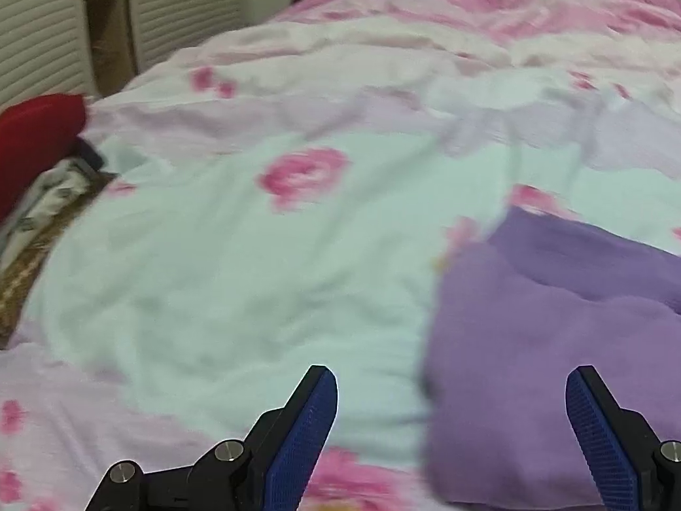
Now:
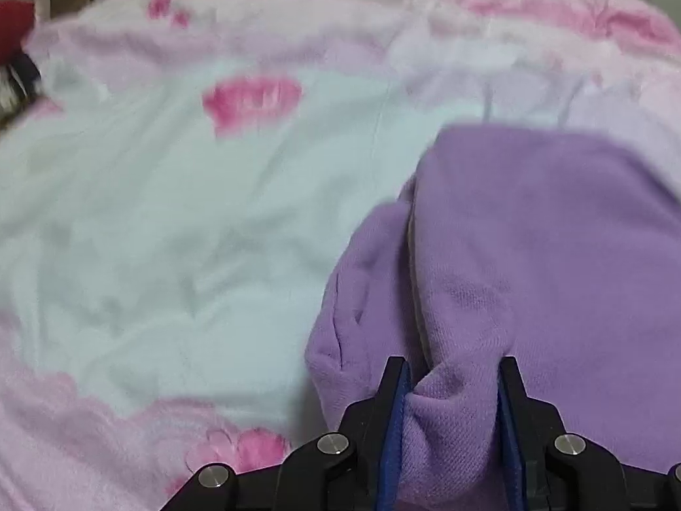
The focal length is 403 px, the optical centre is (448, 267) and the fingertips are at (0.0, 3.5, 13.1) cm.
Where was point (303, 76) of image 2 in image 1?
[347, 144]
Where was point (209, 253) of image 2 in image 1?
[282, 312]
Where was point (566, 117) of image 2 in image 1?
[596, 139]
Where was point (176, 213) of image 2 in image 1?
[251, 280]
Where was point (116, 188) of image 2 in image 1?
[196, 261]
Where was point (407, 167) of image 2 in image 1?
[448, 216]
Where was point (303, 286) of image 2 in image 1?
[367, 333]
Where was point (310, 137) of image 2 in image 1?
[359, 202]
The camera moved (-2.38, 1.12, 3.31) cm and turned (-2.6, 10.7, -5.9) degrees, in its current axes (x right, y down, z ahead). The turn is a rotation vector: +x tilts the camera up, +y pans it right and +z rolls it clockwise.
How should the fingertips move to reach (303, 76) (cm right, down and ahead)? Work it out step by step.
Same point in image 1: (347, 144)
Lens distortion: too large to triangulate
Estimated depth ≈ 25.1 cm
Right of the camera ≈ -10.3 cm
Down from the camera ≈ -13.6 cm
From the fingertips = (right, down, depth) - fingertips = (-10.3, -13.6, 25.1) - (0.0, 3.5, 13.1) = (-10.3, -17.1, 12.0) cm
Would closing now pinch that exact spot? no
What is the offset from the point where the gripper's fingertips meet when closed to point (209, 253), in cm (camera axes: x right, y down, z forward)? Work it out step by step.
Same point in image 1: (282, 312)
Lens distortion: too large to triangulate
Estimated depth ≈ 16.9 cm
Right of the camera ≈ -11.5 cm
Down from the camera ≈ -0.7 cm
From the fingertips = (right, down, depth) - fingertips = (-11.5, -0.7, 16.9) - (0.0, 3.5, 13.1) = (-11.5, -4.2, 3.8) cm
Would closing now pinch that exact spot? no
